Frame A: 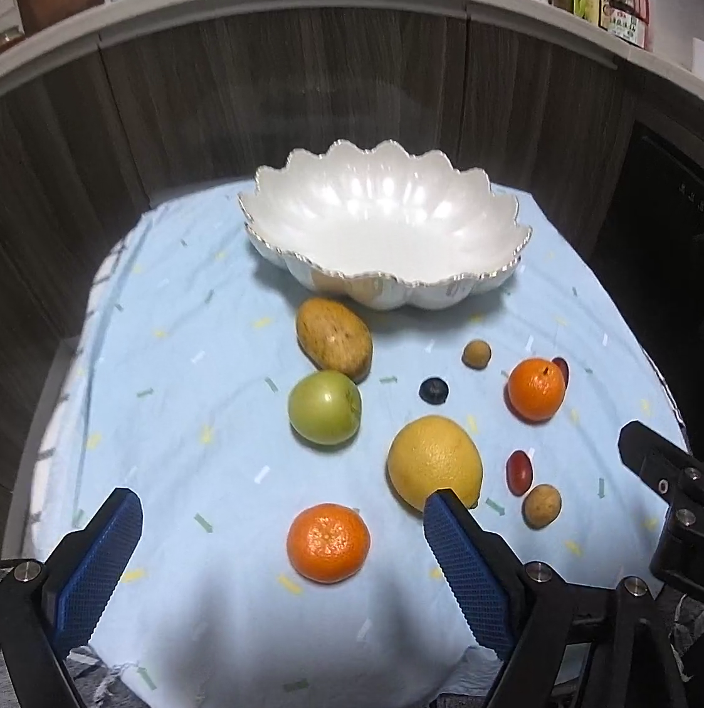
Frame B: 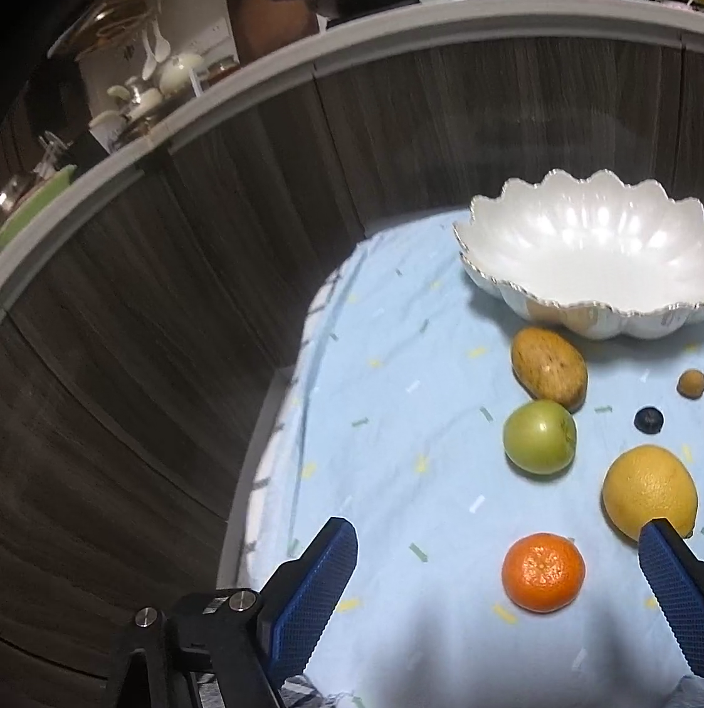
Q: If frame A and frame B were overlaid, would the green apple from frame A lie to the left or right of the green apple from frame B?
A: left
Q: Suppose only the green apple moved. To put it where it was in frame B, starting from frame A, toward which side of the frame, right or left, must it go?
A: right
